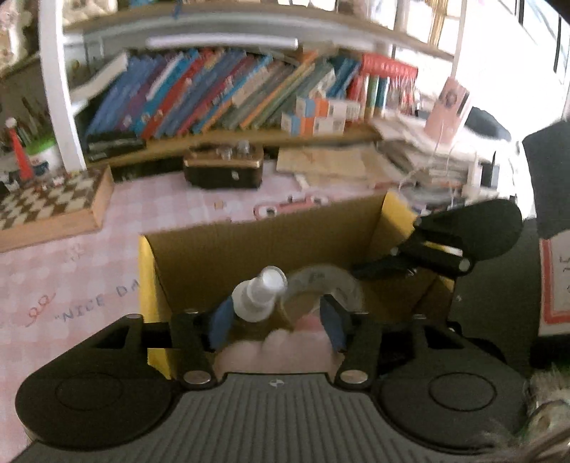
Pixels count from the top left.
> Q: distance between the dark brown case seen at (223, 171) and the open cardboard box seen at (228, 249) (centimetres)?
~23.3 cm
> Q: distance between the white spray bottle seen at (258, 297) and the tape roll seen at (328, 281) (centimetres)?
~14.8 cm
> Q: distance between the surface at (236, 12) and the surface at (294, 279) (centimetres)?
~48.5 cm
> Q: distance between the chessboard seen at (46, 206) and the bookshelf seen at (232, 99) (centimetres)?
~41.6 cm
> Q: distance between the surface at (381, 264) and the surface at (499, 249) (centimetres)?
~8.4 cm
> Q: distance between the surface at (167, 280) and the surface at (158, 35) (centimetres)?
~56.9 cm
